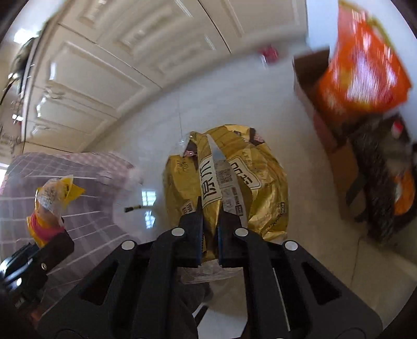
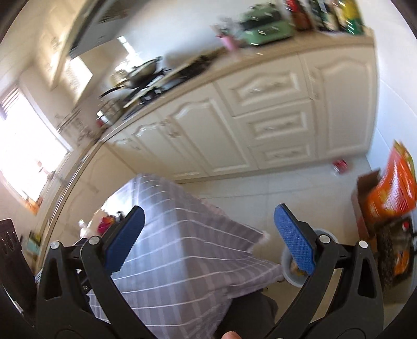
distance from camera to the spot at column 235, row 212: 104.6cm
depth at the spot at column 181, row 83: 79.5cm
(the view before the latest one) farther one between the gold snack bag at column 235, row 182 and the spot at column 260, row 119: the spot at column 260, row 119
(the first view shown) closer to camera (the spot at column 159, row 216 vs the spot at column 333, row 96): the spot at column 333, row 96
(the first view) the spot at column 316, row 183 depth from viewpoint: 49.5cm
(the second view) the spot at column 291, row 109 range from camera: 66.8cm
